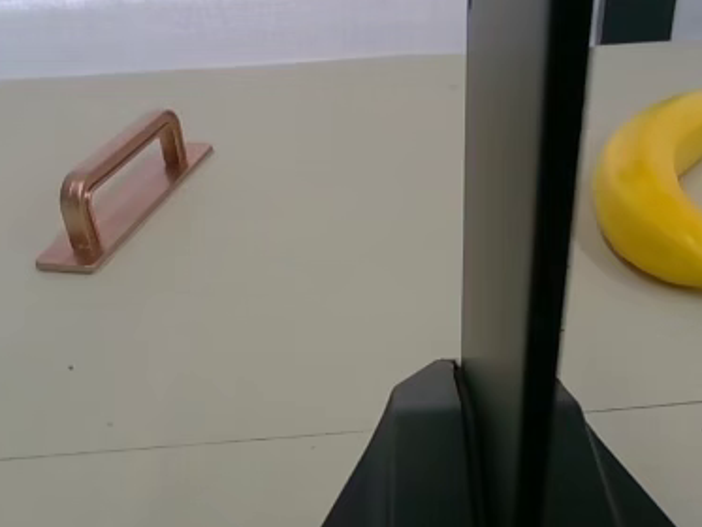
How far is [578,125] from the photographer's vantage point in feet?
0.173

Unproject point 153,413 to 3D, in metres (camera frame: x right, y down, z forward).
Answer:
(-0.063, 0.048, 0.241)

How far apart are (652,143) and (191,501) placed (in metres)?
0.248

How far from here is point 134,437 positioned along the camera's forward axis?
23.2cm

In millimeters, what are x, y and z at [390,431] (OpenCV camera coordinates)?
(4, 18, 76)

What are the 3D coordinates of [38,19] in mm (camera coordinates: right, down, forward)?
(-272, -212, 683)

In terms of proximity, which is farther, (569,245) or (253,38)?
(253,38)

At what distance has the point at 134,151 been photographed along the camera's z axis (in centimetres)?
37.3

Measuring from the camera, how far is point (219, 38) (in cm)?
68.9

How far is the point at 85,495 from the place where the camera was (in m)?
0.214

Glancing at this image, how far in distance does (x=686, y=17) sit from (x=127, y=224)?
56.7cm

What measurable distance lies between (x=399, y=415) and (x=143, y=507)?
153 millimetres

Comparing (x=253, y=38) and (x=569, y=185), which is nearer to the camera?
(x=569, y=185)

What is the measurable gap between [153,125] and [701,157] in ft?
0.906

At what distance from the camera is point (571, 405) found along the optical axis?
79 millimetres

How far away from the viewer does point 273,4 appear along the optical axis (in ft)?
2.213

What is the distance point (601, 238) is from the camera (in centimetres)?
30.8

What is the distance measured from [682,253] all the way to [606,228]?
0.125 ft

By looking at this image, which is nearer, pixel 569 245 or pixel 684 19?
pixel 569 245

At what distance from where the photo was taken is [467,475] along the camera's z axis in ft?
0.229

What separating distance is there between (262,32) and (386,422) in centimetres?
65.4
